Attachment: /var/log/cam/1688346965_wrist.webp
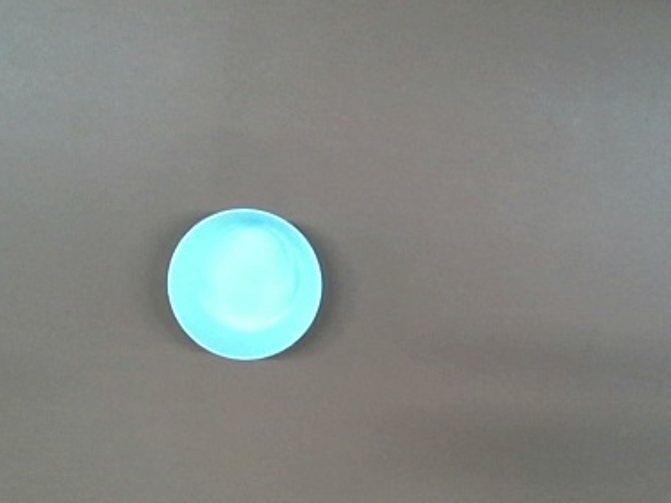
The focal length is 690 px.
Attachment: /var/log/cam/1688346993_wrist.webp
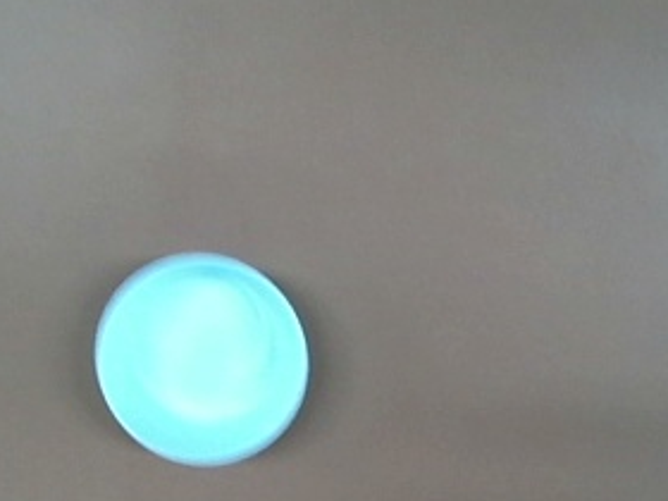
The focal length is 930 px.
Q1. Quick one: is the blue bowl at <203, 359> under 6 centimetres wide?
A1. Nope.

